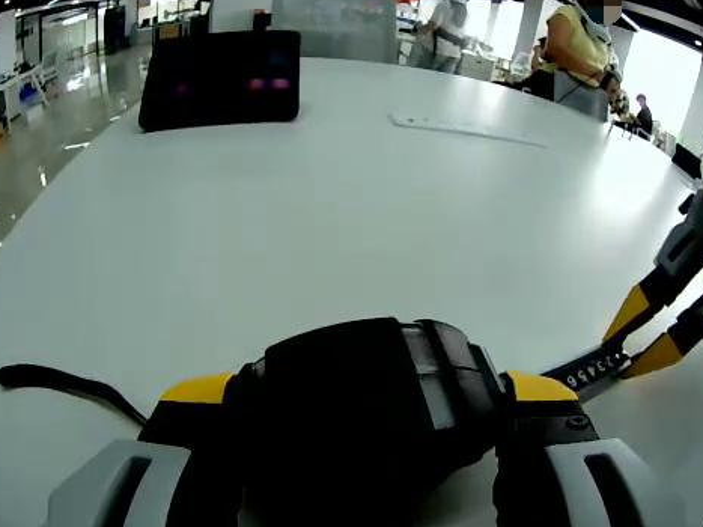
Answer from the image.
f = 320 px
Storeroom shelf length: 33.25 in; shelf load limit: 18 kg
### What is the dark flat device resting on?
On the white table

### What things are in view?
A white table, a gripper holding a black object, another gripper with a numbered black strip, a dark flat device, a thin white strip, and people in the background.

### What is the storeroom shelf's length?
33.25 in

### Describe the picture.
A wide-angle view over a white table in a bright office shows yellow-and-black gripper jaws holding a black object, while another gripper holds a black strip with white numbers.

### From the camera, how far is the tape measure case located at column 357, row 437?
7 cm

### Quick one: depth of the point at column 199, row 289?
18 cm

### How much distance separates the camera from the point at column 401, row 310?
19 cm

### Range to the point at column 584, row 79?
99 cm

